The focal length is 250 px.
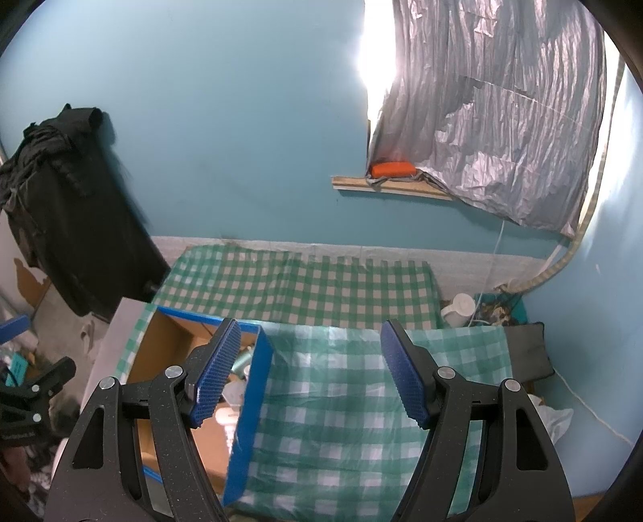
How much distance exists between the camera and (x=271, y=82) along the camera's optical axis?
563 millimetres

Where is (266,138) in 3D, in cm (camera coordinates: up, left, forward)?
(38.0, 14.0, 70.5)

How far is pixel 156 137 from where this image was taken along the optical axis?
28.17 inches

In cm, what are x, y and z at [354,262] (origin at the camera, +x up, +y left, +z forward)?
(-0.9, -17.6, 100.2)

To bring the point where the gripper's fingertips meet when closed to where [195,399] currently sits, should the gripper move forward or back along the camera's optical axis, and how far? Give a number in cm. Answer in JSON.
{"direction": "back", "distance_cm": 6.3}

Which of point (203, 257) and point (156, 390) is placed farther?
point (203, 257)

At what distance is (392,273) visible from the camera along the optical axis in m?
0.957

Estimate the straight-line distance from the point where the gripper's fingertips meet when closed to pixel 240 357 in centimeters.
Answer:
33.7

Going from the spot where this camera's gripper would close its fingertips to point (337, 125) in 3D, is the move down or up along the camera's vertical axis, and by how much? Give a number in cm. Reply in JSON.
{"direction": "up", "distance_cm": 42.7}

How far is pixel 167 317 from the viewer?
0.430 m

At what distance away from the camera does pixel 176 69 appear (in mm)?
518

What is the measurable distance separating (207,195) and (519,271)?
149.8 cm

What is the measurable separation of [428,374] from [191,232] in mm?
1206

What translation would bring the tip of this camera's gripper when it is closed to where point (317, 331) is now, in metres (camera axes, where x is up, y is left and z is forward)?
(-0.105, -0.010, 0.348)

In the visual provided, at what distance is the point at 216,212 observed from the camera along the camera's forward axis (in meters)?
0.977

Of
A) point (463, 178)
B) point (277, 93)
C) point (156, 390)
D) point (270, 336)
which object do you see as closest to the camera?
point (156, 390)

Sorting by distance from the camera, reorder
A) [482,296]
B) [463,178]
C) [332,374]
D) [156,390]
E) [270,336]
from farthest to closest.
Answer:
[482,296] → [463,178] → [270,336] → [332,374] → [156,390]

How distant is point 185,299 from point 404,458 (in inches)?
38.38

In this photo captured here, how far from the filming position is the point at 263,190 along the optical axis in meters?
0.864

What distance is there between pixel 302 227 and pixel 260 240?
216mm

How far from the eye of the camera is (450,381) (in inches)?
2.74

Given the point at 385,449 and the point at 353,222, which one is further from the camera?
the point at 353,222

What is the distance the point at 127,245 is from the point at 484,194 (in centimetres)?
153.7

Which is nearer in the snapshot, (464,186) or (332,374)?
(332,374)

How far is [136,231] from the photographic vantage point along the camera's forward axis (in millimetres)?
1051

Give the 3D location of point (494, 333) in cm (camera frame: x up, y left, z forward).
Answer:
(-16.0, -39.8, 41.3)

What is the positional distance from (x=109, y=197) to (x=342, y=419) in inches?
48.72
